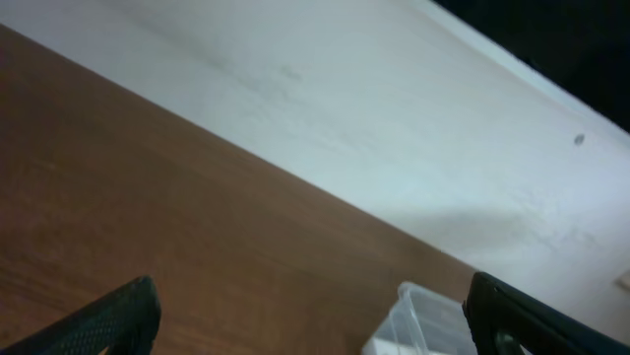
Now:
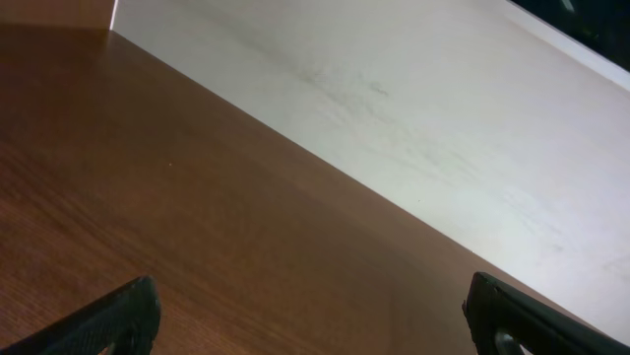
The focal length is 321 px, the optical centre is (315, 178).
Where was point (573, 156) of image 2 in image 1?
[469, 129]
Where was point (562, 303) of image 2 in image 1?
[469, 259]
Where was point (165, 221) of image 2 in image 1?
[45, 233]
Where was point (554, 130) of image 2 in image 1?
[452, 106]
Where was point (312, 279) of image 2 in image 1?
[224, 273]
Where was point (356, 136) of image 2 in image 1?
[272, 121]
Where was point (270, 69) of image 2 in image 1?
[173, 54]
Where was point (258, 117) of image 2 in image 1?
[166, 107]
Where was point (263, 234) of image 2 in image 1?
[169, 233]
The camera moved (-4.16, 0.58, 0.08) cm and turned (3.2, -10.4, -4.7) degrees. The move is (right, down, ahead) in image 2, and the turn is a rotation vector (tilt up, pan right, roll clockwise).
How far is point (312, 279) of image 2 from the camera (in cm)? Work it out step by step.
In image 1: (224, 273)
Lens distortion: small
Corrected for the turn = (224, 273) rotated by (-3.2, 10.4, 4.7) degrees = (275, 284)
Shift in x = 275 - 312 = -37 px
Pixels from centre = 275 - 315 = -40 px
Depth = (focal length * move right - pixels from centre * move ahead) / shift = (321 * (-4.16) - (-40) * 0.08) / (-37) = (-1335.36 - (-3.2)) / (-37) = -1332.16 / (-37) = 36.0 cm
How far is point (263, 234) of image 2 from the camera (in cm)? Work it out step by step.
In image 1: (169, 233)
Lens distortion: small
Corrected for the turn = (169, 233) rotated by (-3.2, 10.4, 4.7) degrees = (229, 238)
Shift in x = 229 - 263 = -34 px
Pixels from centre = 229 - 315 = -86 px
Depth = (focal length * move right - pixels from centre * move ahead) / shift = (321 * (-4.16) - (-86) * 0.08) / (-34) = (-1335.36 - (-6.88)) / (-34) = -1328.48 / (-34) = 39.1 cm
